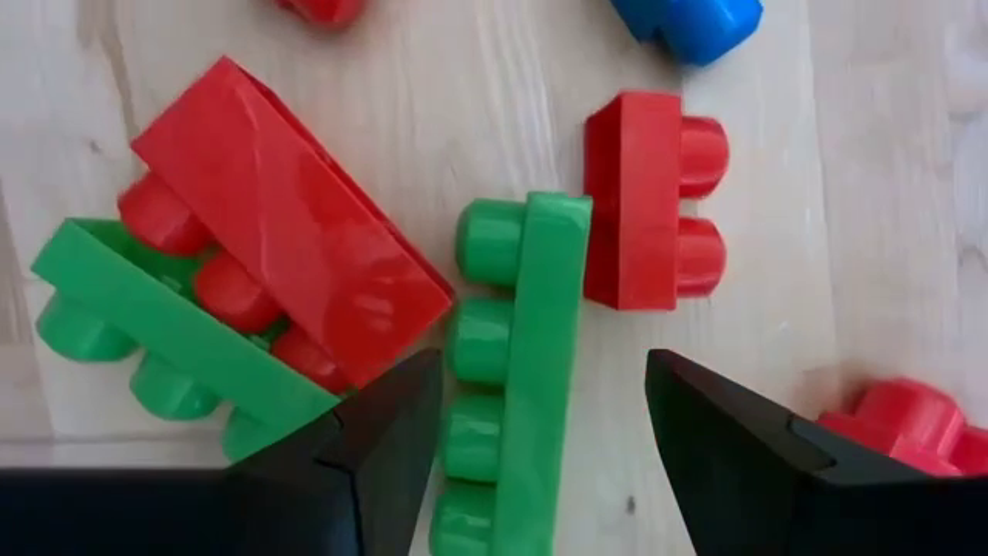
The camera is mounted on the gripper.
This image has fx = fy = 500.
Suppose the right side of the image were blacked out. Would the small blue block located at (x=701, y=25) be hidden?
yes

Picture a shutter sliding down over the image from the top. Which gets covered first: the red two-stud block located at (x=656, y=149) or the small blue block located at (x=701, y=25)?
the small blue block

Suppose wrapping paper unrolled sideways across the frame reached the green block located at (x=522, y=240) first and the small blue block located at (x=701, y=25) second. Which edge, right or left, did it start at?
left

